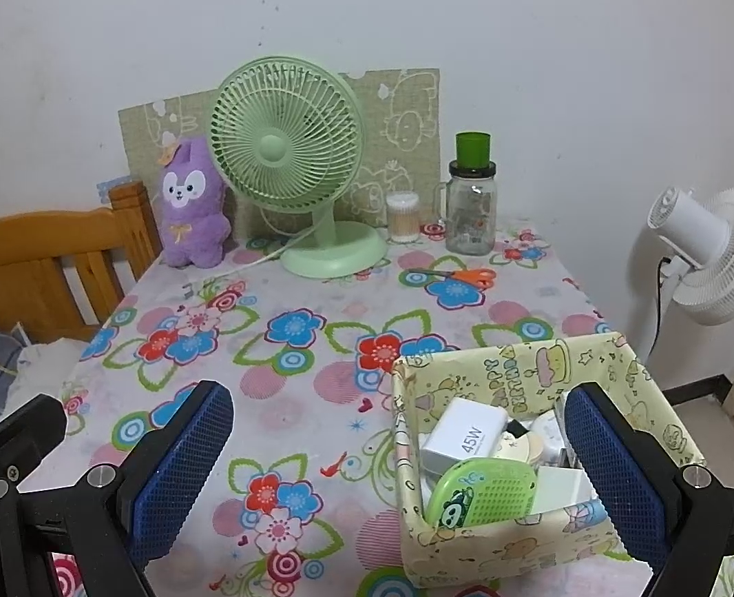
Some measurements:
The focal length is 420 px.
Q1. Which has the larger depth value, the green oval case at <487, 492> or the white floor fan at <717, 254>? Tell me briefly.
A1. It would be the white floor fan.

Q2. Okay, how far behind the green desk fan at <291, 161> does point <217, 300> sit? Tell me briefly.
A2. I'd say 0.107 m.

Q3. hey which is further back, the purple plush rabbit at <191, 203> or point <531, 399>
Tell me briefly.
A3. The purple plush rabbit at <191, 203> is further.

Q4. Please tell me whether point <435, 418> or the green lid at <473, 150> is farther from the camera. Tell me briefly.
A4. It would be the green lid at <473, 150>.

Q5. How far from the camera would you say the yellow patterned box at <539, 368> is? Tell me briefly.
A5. The depth is 0.326 m.

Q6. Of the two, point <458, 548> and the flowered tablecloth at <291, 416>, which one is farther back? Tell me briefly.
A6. The more distant is the flowered tablecloth at <291, 416>.

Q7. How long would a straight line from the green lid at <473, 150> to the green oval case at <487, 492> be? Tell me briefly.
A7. They're about 0.479 m apart.

